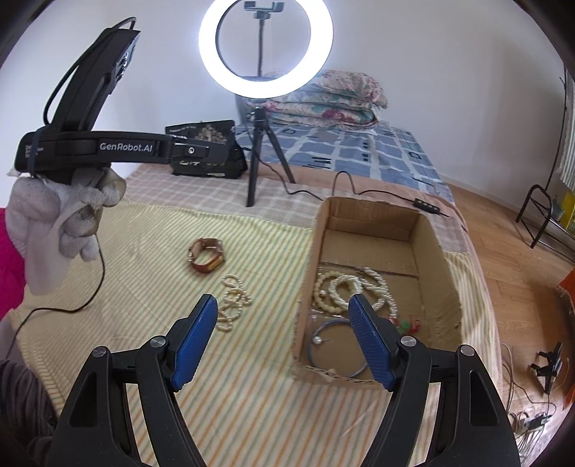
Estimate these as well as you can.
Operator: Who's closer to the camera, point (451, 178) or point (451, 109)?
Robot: Point (451, 109).
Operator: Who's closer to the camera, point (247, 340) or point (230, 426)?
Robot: Point (230, 426).
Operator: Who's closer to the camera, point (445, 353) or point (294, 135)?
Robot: Point (445, 353).
